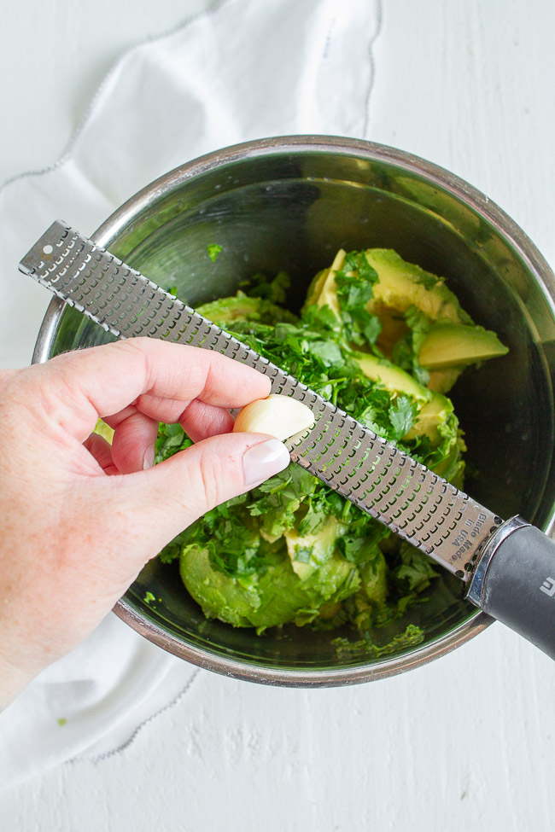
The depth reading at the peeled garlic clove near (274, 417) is 35.9 cm.
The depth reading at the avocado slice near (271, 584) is 40.1 cm.
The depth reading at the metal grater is 37.4 cm.
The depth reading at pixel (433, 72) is 52.8 cm.
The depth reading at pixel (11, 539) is 31.6 cm.
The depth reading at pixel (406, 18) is 52.9 cm.
